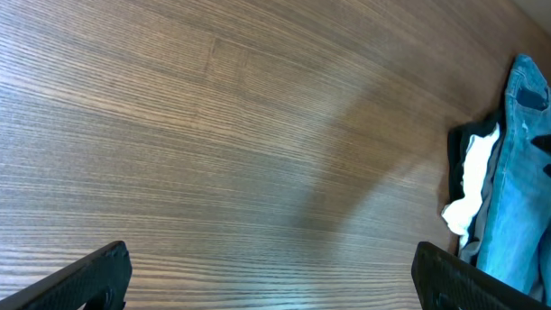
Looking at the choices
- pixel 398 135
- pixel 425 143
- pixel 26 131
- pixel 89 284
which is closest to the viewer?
pixel 89 284

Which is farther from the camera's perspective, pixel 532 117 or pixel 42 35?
pixel 532 117

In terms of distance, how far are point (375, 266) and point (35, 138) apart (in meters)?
0.42

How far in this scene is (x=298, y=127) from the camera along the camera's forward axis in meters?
0.34

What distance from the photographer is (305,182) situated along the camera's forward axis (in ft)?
1.16

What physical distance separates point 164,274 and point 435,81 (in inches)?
17.95

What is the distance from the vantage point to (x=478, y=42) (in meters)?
0.50

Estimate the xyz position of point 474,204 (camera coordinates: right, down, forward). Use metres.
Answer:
(0.337, 0.083, 0.492)

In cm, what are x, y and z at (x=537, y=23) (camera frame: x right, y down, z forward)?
(52.6, -26.3, 58.2)

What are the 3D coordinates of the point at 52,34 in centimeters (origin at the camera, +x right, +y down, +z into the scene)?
(-17.7, -9.6, 22.8)

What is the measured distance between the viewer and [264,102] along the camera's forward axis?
0.32m

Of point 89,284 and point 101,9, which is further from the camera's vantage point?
point 101,9

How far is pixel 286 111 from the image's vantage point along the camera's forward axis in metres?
0.33

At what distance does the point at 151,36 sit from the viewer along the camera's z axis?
0.26 meters

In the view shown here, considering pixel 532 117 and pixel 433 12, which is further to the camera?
pixel 532 117

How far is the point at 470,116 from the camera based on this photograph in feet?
1.65

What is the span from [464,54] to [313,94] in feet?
1.03

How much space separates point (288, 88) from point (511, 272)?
538 millimetres

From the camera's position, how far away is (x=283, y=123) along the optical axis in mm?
333

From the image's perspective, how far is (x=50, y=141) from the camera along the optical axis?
233 millimetres

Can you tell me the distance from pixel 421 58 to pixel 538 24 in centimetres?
36.7

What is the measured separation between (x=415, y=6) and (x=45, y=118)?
46.6 cm

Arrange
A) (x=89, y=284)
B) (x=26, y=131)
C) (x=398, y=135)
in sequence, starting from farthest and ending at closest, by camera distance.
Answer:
(x=398, y=135), (x=26, y=131), (x=89, y=284)
